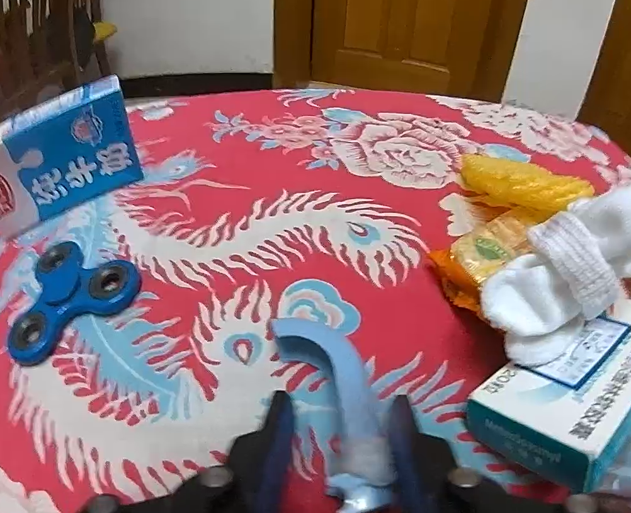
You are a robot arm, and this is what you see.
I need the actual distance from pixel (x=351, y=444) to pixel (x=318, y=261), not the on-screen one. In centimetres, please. 8.7 cm.
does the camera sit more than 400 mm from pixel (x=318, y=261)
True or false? False.
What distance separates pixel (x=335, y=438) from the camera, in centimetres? 11.8 cm.
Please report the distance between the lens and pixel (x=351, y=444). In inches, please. 4.3 in.
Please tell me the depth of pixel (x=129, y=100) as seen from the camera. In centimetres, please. 177.7 cm.
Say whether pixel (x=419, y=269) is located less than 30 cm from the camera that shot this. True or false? True.
